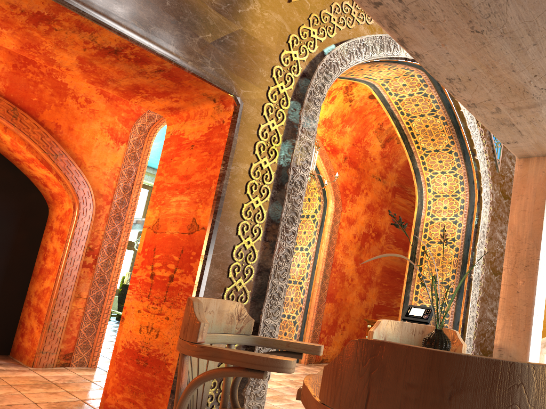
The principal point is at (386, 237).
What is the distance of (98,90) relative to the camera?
5692mm

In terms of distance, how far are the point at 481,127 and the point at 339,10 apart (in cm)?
332

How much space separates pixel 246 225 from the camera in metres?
3.73

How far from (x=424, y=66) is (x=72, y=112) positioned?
5127 millimetres

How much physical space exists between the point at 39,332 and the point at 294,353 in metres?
4.64

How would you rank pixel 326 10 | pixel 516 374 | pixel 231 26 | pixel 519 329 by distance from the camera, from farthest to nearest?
pixel 326 10 > pixel 231 26 > pixel 519 329 > pixel 516 374

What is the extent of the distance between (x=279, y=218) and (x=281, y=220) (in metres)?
0.11

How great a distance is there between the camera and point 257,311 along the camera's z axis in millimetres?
3837

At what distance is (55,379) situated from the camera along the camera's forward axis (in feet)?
16.0

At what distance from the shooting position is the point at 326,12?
4.35m

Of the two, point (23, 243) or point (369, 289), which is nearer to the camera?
point (23, 243)

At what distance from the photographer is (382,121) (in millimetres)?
9495

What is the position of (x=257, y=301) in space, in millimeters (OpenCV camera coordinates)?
(-1045, 543, 3839)

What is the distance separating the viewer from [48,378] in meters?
4.87

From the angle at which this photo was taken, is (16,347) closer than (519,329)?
No

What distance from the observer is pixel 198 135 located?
391 cm

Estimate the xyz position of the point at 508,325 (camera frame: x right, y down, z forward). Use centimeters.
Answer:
(88, 61, 313)

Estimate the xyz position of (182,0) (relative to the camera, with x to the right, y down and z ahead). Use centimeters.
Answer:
(-145, -169, 324)

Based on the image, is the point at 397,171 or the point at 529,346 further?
the point at 397,171

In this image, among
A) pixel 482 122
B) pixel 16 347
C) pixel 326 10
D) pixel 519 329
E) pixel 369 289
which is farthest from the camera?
pixel 369 289

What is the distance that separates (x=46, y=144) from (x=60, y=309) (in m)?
1.95

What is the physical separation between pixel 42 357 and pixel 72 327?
0.43 meters

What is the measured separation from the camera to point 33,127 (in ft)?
16.9
